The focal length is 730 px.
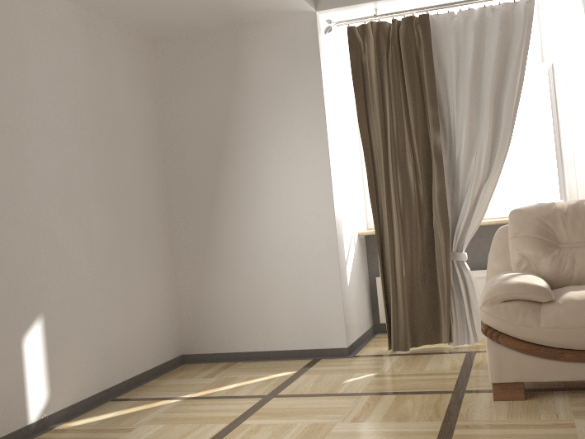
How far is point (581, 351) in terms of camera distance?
3297mm

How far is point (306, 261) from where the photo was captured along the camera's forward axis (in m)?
4.91

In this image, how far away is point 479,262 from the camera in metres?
5.45

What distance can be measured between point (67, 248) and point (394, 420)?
1.98 metres

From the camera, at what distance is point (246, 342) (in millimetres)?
5054

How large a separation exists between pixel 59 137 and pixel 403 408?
91.1 inches

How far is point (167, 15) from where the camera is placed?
4644 mm

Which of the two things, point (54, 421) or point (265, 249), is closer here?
point (54, 421)

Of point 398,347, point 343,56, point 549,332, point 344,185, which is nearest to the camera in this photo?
point 549,332

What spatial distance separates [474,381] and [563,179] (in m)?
1.63

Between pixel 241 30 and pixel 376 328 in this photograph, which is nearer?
pixel 241 30

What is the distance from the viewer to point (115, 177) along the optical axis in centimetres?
455

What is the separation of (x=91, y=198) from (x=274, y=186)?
1.25 metres

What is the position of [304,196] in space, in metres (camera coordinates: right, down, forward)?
(0.08, -0.15, 4.90)

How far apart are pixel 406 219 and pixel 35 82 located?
2.41 meters

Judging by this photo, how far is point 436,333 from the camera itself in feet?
16.0

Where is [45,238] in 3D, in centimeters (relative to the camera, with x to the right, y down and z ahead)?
(-128, 10, 384)

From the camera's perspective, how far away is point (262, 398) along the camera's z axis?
3.91 meters

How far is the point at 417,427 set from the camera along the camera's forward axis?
313 centimetres

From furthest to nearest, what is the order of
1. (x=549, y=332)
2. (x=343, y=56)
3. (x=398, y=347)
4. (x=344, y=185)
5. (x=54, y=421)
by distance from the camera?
(x=343, y=56)
(x=344, y=185)
(x=398, y=347)
(x=54, y=421)
(x=549, y=332)

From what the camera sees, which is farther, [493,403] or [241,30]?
[241,30]

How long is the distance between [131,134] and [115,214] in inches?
23.2

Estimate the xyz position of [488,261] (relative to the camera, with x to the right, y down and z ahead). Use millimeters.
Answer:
(1107, 239, 4105)
